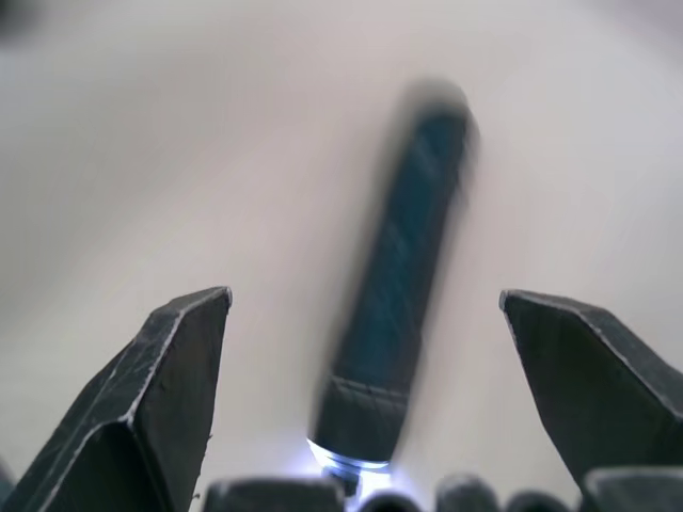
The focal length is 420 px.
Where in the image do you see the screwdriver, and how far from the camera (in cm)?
(401,310), 17.4 cm

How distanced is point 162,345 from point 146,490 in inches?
0.82

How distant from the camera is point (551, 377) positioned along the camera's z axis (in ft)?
0.27

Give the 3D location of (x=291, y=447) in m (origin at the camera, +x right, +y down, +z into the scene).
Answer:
(-0.023, 0.083, 0.178)

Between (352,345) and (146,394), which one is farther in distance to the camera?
(352,345)

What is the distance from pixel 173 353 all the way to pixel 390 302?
0.383 ft

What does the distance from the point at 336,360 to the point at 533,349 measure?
0.322 feet

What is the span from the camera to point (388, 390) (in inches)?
6.43

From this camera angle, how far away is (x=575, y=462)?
0.247 ft

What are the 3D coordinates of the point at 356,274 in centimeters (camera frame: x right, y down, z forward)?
(0.5, 1.0, 19.3)

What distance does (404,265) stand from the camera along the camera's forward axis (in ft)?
0.59

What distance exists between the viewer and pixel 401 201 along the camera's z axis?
0.624 ft

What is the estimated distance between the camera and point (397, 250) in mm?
183

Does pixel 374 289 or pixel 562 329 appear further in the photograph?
pixel 374 289

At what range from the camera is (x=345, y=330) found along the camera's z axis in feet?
0.59

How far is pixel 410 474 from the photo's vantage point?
17.1cm

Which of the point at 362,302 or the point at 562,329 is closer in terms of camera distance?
the point at 562,329
